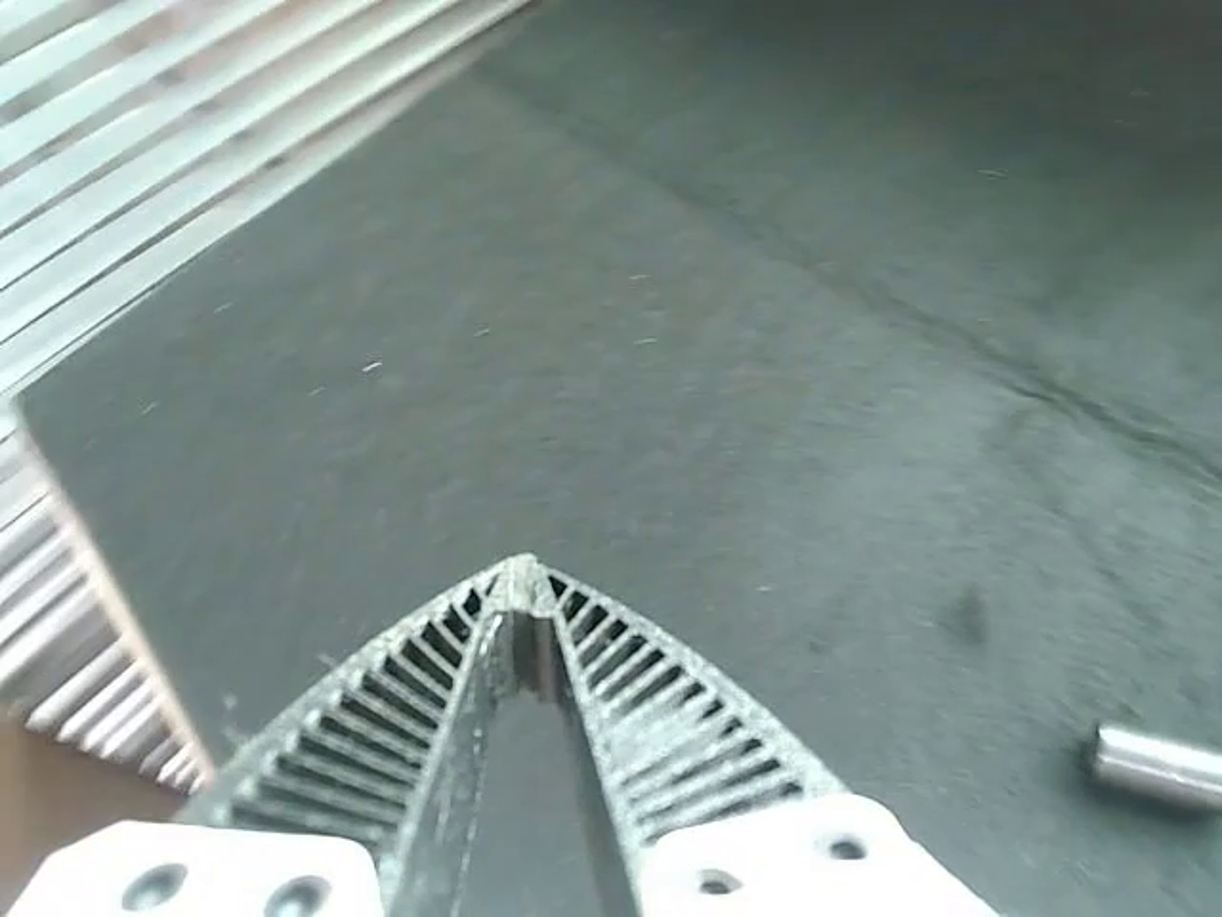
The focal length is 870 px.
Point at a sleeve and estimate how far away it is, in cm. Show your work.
Pixel: (1156, 763)
Opposite edges: (1149, 799), (1164, 738)
Span in the image = √((1164 - 1149)² + (799 - 738)²) = 63 px
True span ≈ 1.8 cm
Distance from the camera = focal length · true span / span in the image = 870 · 1.8 / 63 = 24.9 cm
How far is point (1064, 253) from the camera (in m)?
0.362
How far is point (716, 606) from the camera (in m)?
0.300
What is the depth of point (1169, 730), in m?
0.255
